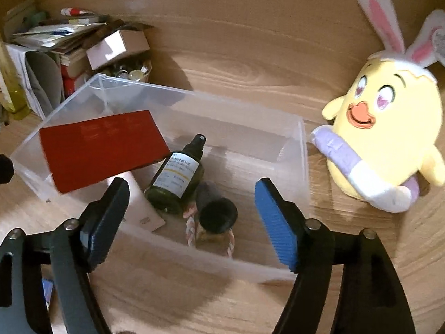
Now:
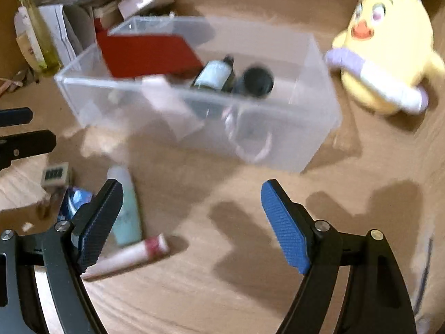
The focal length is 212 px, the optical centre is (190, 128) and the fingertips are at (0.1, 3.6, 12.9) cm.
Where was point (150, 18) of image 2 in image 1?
[117, 78]
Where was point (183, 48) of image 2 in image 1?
[148, 129]
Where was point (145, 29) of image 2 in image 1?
[112, 89]
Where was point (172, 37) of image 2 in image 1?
[136, 114]
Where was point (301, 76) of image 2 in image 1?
[281, 160]
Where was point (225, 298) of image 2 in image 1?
out of view
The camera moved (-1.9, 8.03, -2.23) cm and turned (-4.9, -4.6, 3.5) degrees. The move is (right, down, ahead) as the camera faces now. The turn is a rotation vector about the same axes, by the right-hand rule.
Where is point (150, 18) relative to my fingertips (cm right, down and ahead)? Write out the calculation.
Same point in image 1: (117, 78)
Lens distortion: too large to triangulate
Depth ≈ 27.3 cm
Right of the camera ≈ -5.8 cm
Down from the camera ≈ -15.9 cm
Offset = (right, down, depth) - fingertips = (-5.8, -15.9, 27.3) - (0.1, 3.6, 12.9) = (-5.9, -19.5, 14.4) cm
Would the fingertips close on that exact spot? no
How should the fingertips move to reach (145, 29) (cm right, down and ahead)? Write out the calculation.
Same point in image 1: (112, 89)
Lens distortion: too large to triangulate
Depth ≈ 28.8 cm
Right of the camera ≈ -6.8 cm
Down from the camera ≈ -14.7 cm
Offset = (right, down, depth) - fingertips = (-6.8, -14.7, 28.8) - (0.1, 3.6, 12.9) = (-6.9, -18.3, 15.9) cm
Would the fingertips close on that exact spot? no
